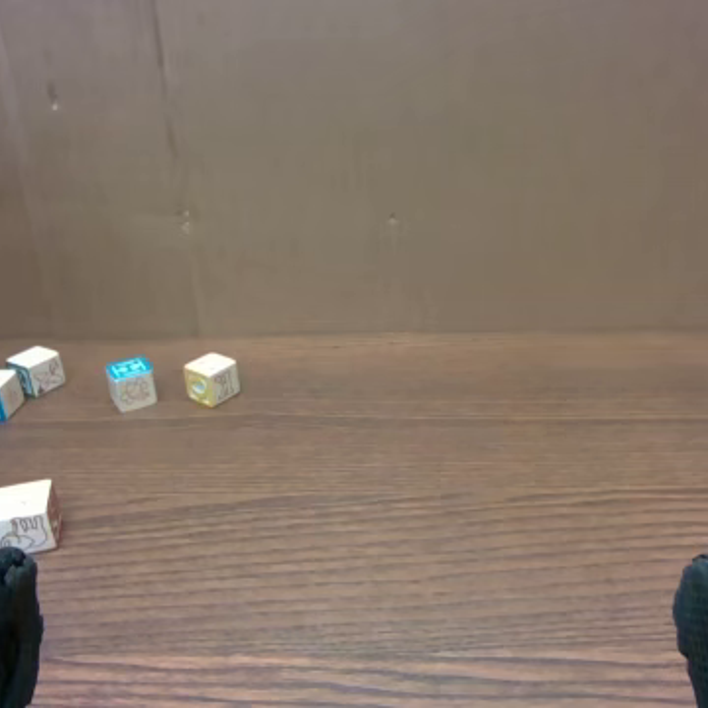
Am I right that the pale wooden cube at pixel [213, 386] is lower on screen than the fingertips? No.
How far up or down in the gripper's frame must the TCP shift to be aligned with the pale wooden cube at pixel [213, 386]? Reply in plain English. For the arm to point straight at the pale wooden cube at pixel [213, 386], its up/down shift in the gripper's own frame is 164 millimeters down.
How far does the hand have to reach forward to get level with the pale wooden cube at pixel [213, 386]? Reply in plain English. The axial distance from the jaws to the pale wooden cube at pixel [213, 386] is 375 millimeters.
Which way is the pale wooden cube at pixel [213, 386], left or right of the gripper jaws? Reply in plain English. Compared with the jaws, the pale wooden cube at pixel [213, 386] is off to the left.
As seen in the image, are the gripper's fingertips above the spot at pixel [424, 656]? Yes.
